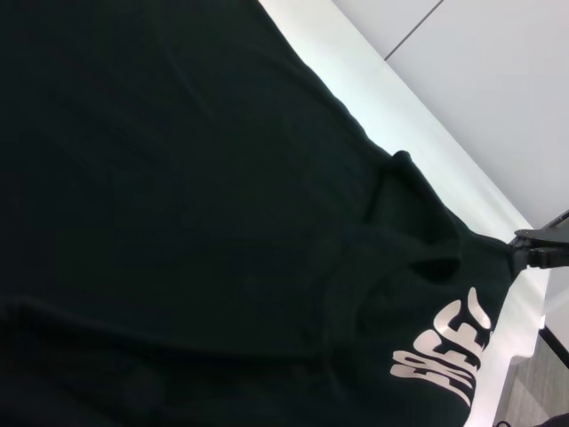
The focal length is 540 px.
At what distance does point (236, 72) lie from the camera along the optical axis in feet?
1.724

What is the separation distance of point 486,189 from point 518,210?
0.118 metres

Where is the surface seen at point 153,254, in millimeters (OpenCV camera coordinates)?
(-74, 23, 320)

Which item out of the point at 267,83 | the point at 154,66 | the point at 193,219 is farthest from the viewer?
the point at 267,83

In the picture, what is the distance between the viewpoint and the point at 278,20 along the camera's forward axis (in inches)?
27.44

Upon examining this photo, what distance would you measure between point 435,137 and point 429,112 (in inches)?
3.96

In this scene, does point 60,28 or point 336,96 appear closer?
point 60,28

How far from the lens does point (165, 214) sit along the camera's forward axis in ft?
1.130

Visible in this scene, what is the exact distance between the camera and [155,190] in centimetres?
35.3

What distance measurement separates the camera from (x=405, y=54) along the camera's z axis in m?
0.936

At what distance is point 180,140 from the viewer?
39.9 centimetres

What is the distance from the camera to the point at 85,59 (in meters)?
0.392

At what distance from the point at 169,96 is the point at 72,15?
9.1 centimetres

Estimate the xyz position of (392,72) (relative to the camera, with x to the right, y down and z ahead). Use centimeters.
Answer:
(19.3, -24.5, 92.5)

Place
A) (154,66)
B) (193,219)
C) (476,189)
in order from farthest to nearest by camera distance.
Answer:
(476,189), (154,66), (193,219)

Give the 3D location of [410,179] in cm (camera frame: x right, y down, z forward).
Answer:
(13.8, -3.9, 57.1)

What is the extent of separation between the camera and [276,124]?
0.508 metres

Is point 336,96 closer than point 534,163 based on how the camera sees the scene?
Yes

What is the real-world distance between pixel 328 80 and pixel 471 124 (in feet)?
1.161

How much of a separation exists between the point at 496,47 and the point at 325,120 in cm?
45.6

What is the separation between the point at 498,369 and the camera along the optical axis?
1.564 feet

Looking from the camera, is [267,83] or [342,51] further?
[342,51]

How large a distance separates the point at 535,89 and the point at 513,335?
1.573 feet
